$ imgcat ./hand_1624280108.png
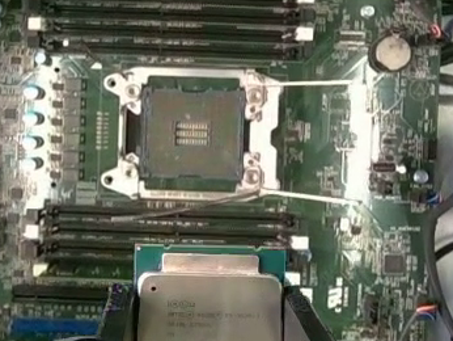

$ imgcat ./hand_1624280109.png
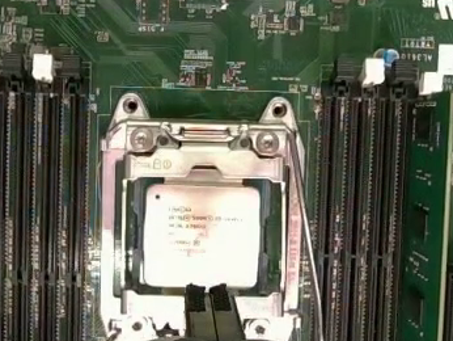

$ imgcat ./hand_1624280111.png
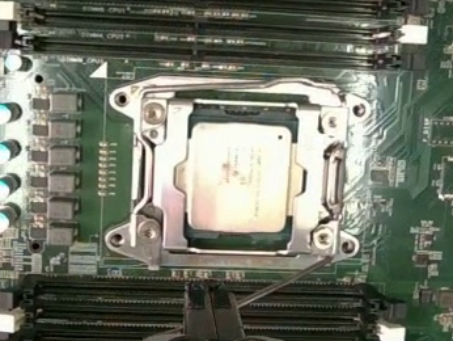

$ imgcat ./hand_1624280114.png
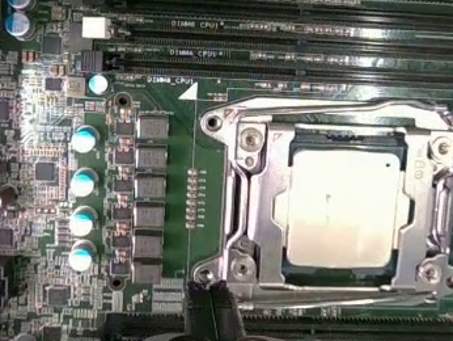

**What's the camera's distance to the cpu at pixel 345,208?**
19.0 cm

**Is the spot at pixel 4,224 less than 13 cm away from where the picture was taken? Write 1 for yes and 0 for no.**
0

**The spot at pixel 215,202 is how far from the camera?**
19.2 cm

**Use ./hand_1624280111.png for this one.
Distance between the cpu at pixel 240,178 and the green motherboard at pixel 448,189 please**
8.9 cm

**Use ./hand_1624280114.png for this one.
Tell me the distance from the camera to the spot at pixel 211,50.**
18.1 cm

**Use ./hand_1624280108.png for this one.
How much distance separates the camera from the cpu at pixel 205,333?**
15.6 cm

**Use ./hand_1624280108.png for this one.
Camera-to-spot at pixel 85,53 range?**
29.1 cm

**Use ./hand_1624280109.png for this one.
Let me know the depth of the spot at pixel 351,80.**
18.4 cm

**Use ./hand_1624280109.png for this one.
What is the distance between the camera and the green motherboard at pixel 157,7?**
19.2 cm

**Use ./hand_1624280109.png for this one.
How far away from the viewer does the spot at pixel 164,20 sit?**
19.3 cm

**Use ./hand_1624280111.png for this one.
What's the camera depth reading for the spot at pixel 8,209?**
20.1 cm

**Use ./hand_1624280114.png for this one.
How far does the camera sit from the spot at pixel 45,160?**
18.1 cm

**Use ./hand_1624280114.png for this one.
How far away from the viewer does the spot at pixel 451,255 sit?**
20.8 cm

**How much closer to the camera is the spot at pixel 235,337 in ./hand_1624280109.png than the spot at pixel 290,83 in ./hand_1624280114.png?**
5.5 cm

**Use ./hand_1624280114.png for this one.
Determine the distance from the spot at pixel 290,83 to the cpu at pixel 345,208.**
4.8 cm

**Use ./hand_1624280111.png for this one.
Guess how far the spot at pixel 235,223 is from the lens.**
20.7 cm

